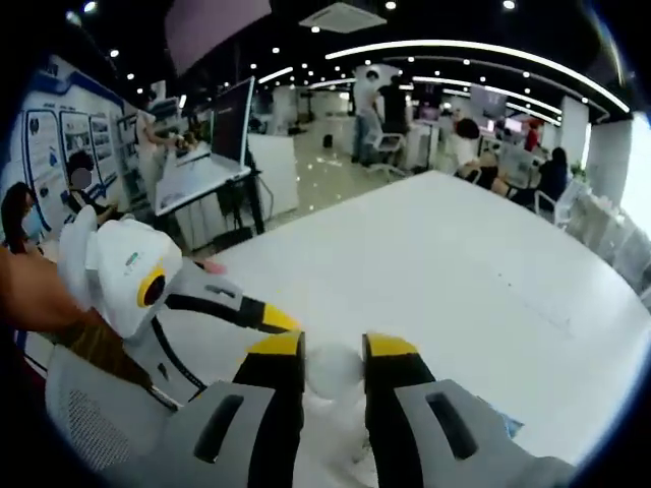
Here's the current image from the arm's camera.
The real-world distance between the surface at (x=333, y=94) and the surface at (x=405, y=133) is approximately eight feet.
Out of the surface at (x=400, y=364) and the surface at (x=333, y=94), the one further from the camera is the surface at (x=333, y=94).
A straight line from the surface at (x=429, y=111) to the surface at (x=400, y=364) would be twelve feet long.
